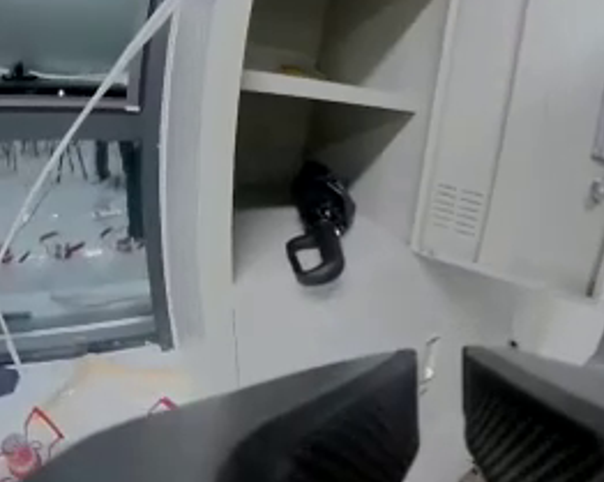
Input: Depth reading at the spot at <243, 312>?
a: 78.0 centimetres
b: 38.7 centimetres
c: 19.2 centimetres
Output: b
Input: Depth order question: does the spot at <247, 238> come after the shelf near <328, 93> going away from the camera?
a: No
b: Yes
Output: b
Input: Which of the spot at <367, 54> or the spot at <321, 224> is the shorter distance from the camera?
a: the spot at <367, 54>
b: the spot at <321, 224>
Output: b
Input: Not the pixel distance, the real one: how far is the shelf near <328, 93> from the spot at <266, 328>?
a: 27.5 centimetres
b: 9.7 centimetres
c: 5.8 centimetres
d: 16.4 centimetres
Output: a
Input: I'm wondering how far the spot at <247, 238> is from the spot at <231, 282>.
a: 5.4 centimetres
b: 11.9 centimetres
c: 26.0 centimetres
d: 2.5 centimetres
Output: b
